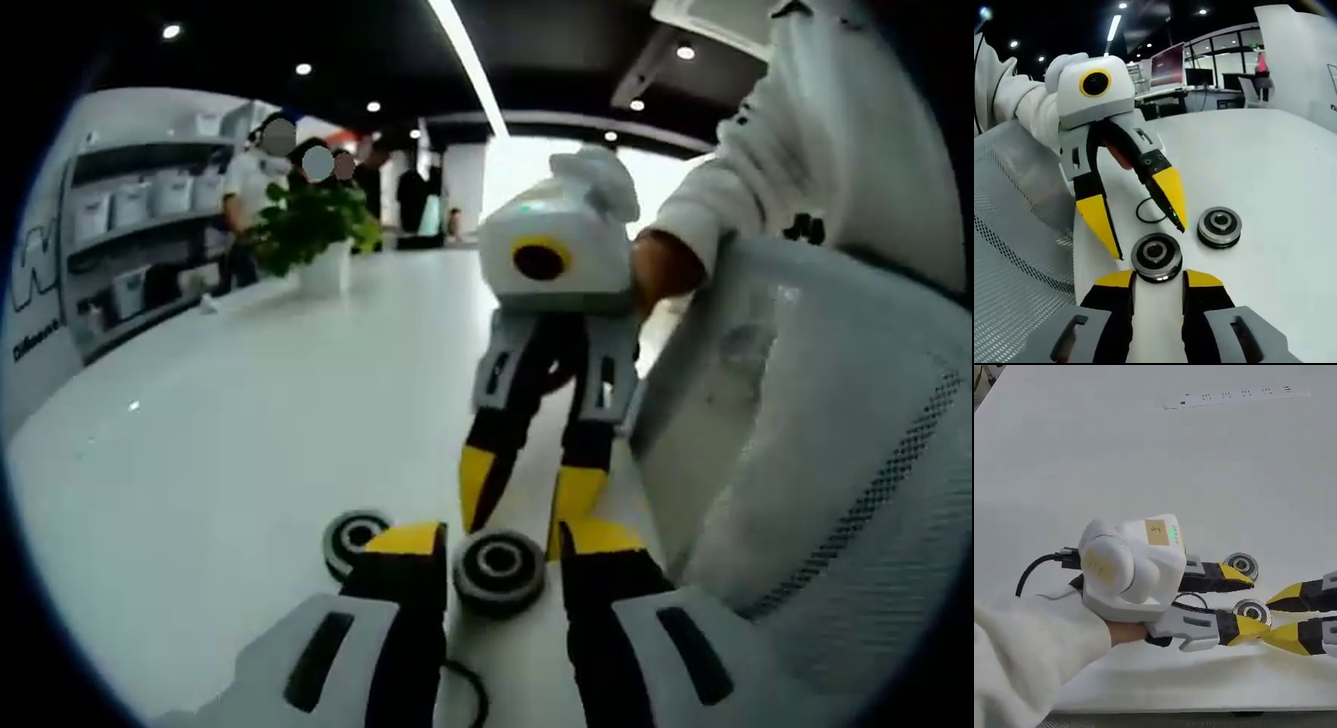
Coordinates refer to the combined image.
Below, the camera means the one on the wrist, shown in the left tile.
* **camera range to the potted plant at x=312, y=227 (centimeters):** 58.3
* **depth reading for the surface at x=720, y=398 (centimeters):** 18.9
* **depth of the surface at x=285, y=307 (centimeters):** 62.2
